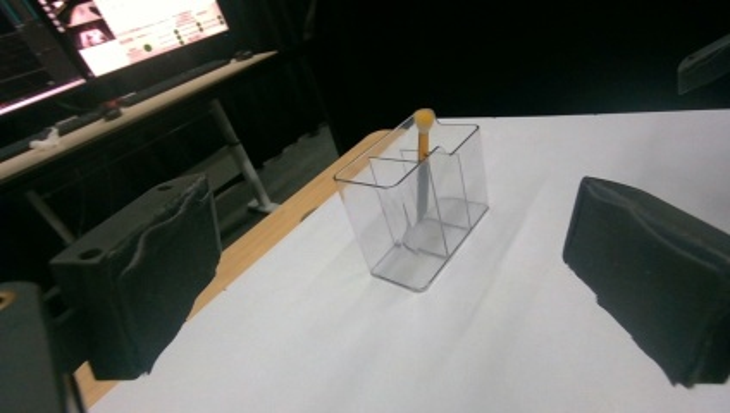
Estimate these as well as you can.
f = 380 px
Operator: Along the viewing direction, how far away is the yellow handle?
Robot: around 25.9 centimeters
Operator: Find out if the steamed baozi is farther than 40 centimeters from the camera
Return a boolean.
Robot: not found
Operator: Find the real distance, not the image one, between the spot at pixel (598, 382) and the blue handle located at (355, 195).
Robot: not in this picture
